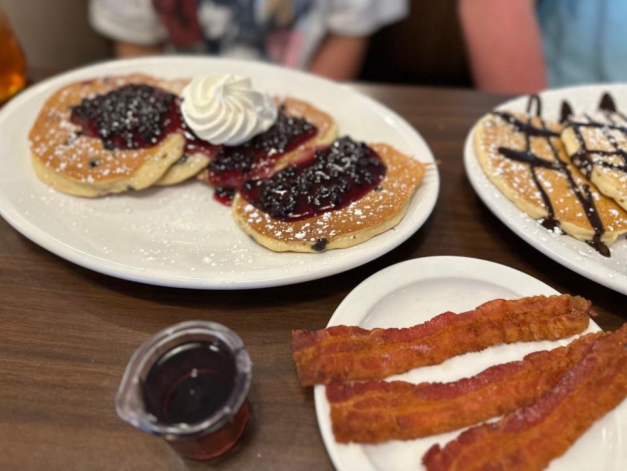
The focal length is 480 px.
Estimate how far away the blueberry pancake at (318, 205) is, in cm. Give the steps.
Edges: (262, 246), (430, 163)
True span: about 12.8 cm
Span in pixels = sqrt((430 - 262)^2 + (246 - 163)^2) = 187 px
Distance from the camera = focal length * true span / span in pixels = 480 * 12.8 / 187 = 32.9 cm
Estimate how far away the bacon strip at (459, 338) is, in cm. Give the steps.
Edges: (293, 361), (589, 315)
True span: about 17.2 cm
Span in pixels = sqrt((589 - 293)^2 + (361 - 315)^2) = 300 px
Distance from the camera = focal length * true span / span in pixels = 480 * 17.2 / 300 = 27.5 cm
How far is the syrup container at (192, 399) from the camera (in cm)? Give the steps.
Edges: (195, 320), (195, 460)
True span: about 6.9 cm
Span in pixels = 460 - 320 = 140 px
Distance from the camera = focal length * true span / span in pixels = 480 * 6.9 / 140 = 23.7 cm
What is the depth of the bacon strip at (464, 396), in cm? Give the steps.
Edges: (326, 389), (601, 334)
True span: about 14.6 cm
Span in pixels = sqrt((601 - 326)^2 + (389 - 334)^2) = 280 px
Distance from the camera = focal length * true span / span in pixels = 480 * 14.6 / 280 = 25.0 cm
